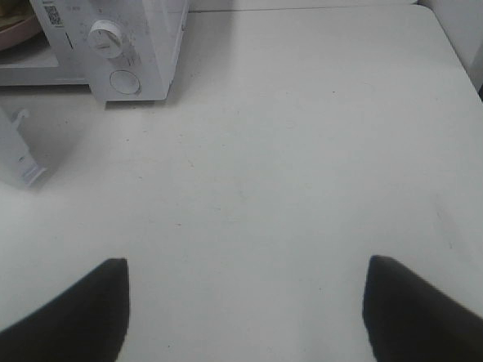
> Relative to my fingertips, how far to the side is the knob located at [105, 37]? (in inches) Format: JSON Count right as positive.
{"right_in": -5.6}
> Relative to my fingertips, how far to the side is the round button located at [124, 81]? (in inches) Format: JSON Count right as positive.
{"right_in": -5.5}
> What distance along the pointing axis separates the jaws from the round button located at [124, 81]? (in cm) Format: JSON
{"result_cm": 41.1}
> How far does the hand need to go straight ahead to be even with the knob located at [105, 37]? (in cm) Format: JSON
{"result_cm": 36.2}
